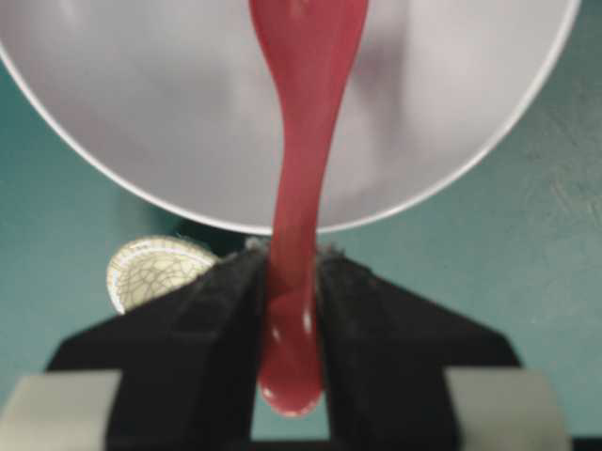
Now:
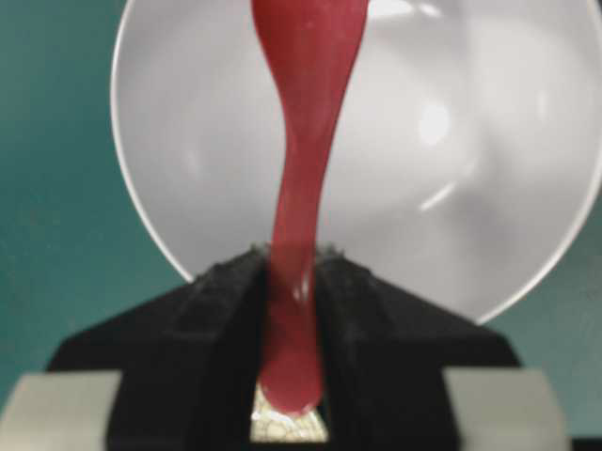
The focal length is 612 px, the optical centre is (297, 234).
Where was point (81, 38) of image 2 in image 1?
out of view
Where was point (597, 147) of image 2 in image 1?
out of view
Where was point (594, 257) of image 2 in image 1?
[540, 117]
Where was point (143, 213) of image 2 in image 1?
[17, 76]
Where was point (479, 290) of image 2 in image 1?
[417, 163]
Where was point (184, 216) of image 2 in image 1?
[72, 77]
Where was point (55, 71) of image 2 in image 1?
out of view
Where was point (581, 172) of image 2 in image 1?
[543, 25]
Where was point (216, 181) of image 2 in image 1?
[110, 32]
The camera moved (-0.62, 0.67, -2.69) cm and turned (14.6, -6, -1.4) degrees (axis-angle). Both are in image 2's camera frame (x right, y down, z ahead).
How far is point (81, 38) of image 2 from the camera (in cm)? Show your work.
Same point in image 1: out of view, so can't triangulate
Depth ≈ 27.2 cm
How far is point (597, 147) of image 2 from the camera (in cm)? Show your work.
Same point in image 1: out of view, so can't triangulate
Depth ≈ 16.1 cm
